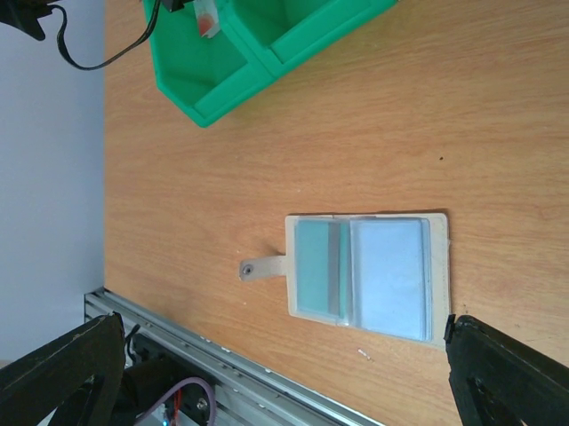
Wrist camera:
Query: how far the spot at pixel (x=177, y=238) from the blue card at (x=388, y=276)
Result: 12.5 inches
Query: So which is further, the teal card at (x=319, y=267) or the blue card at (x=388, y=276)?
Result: The teal card
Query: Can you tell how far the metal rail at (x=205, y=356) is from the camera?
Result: 18.5 inches
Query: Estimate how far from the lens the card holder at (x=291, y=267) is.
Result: 14.1 inches
